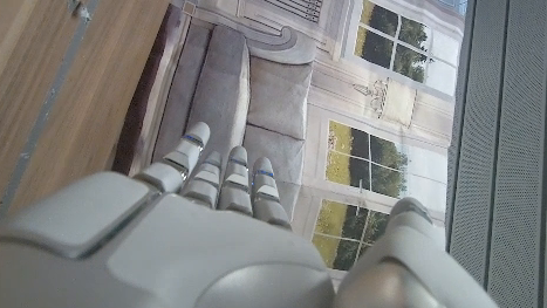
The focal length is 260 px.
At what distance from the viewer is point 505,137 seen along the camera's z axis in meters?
1.08

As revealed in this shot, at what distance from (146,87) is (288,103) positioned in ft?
0.98

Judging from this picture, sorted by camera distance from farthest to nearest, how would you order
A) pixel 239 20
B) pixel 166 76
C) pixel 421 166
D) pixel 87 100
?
pixel 421 166 → pixel 239 20 → pixel 166 76 → pixel 87 100

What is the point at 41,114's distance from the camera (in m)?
0.26

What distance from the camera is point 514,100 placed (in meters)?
1.07

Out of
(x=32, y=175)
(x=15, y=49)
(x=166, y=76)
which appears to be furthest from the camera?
(x=166, y=76)

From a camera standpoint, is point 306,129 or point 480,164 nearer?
point 306,129

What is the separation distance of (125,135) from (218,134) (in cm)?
16.9

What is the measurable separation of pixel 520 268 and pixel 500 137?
498mm

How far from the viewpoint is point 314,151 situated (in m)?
0.60

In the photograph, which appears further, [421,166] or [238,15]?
[421,166]

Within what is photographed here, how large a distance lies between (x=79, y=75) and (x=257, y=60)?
364 millimetres

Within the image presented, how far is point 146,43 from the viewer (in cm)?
50.2

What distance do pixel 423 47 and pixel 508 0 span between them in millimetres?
877

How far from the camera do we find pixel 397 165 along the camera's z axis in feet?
2.20

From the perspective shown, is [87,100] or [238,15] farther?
[238,15]

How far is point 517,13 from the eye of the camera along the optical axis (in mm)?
1110

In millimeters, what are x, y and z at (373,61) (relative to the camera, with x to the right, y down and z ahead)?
(269, -230, 687)

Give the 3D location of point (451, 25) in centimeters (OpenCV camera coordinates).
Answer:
(52.5, -35.0, 73.9)

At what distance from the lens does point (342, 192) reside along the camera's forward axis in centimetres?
59.5

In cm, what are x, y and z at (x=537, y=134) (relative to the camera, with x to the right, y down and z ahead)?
(104.3, -7.2, 98.1)

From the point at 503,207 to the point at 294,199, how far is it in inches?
41.30

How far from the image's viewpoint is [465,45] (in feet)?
4.32
